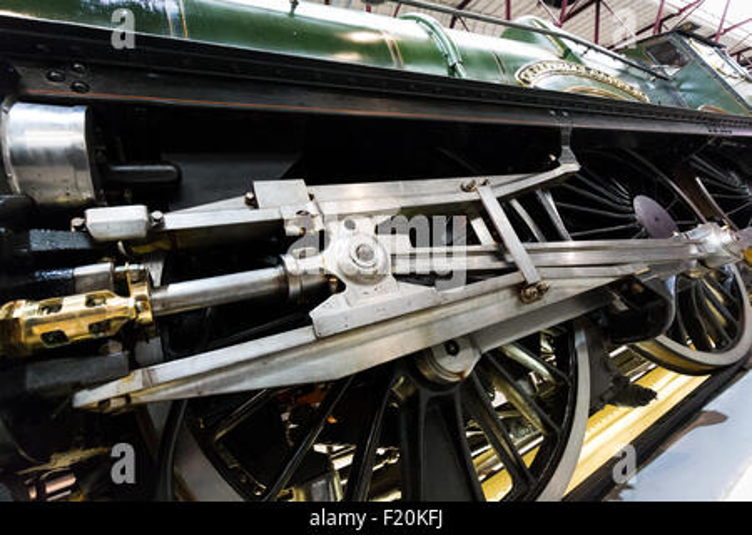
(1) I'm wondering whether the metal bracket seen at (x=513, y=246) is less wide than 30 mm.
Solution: nope
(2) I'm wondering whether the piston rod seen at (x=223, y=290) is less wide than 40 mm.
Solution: nope
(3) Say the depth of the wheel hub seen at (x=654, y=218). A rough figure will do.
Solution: 257 cm
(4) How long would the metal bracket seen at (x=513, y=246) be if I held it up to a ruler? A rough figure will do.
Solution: 51 cm
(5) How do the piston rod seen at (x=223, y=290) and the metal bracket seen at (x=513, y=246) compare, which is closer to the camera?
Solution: the piston rod
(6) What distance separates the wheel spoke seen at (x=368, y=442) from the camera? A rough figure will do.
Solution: 147 cm
